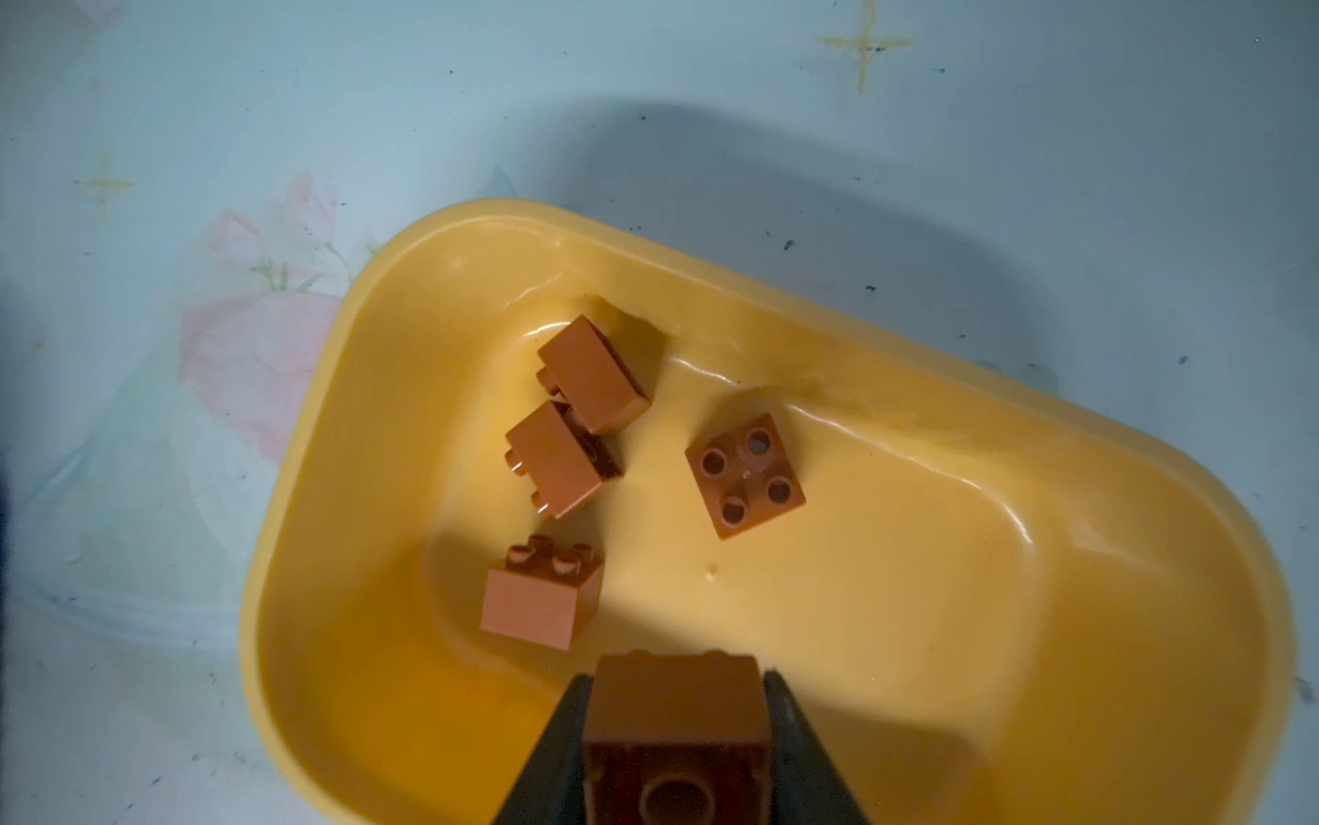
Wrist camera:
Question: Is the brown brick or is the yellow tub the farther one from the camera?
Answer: the yellow tub

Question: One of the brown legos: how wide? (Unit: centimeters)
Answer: approx. 3.2 cm

